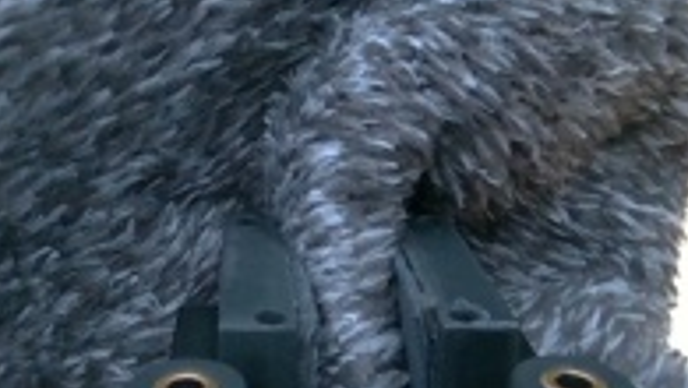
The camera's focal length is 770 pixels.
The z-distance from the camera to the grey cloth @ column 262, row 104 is 9 cm.
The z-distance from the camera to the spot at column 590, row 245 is 10 cm.
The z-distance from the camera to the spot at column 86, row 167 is 8 cm.
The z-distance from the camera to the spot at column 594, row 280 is 11 cm.
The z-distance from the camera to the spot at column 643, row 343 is 11 cm.
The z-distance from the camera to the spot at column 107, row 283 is 8 cm.
